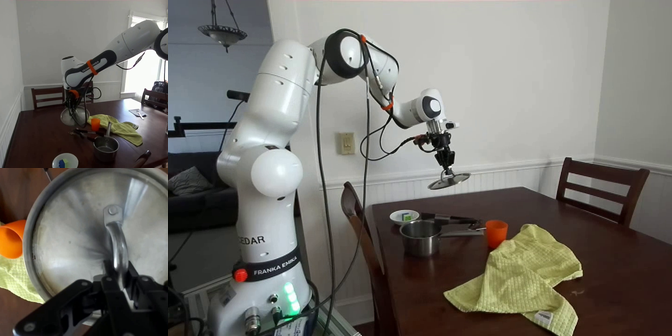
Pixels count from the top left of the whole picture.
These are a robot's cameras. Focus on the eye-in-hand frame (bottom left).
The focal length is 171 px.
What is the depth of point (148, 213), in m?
0.19
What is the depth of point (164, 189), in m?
0.18
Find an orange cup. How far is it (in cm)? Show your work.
Pixel: (7, 242)
Edge pixels: (5, 257), (9, 222)
Size in the image = √((9 − 5)² + (257 − 222)²) = 35 px
Actual size ≈ 8.1 cm
Distance from the camera = focal length × actual size ÷ size in the image = 171 × 8.1 ÷ 35 = 39.6 cm
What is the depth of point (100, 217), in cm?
18.4
